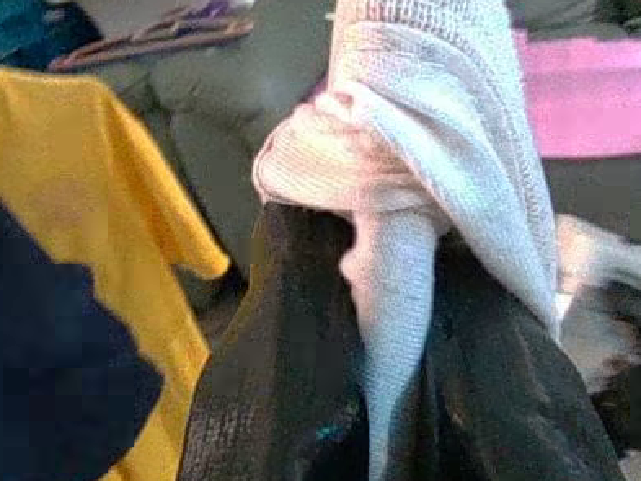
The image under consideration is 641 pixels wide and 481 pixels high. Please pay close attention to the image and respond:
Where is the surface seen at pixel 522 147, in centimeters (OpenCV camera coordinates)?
(2.4, -1.1, 7.8)

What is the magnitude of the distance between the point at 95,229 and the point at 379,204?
667mm

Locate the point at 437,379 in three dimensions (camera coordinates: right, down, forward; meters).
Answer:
(0.011, 0.013, 0.062)

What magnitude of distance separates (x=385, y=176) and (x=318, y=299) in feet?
0.046

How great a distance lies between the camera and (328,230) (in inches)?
2.86

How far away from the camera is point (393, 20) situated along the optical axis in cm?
7.1

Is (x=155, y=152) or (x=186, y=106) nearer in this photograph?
(x=155, y=152)

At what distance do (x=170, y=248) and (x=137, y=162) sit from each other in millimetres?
119

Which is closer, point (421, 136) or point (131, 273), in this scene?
point (421, 136)

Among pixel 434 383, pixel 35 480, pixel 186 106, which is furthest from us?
pixel 186 106

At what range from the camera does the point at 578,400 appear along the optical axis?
0.063m

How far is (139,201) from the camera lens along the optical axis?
2.373 feet

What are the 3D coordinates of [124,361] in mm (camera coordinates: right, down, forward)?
(-196, 120, 668)

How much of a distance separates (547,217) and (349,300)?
33 mm

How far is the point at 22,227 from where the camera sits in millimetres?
578

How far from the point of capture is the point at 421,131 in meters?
0.066

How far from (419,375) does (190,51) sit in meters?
0.960

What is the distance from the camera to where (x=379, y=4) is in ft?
0.236

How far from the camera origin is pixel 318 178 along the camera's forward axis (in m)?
0.072

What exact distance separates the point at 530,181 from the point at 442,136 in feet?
0.058

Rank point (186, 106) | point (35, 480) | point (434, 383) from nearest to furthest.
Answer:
point (434, 383) < point (35, 480) < point (186, 106)

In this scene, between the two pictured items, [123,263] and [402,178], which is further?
[123,263]

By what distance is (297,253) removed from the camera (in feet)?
0.230
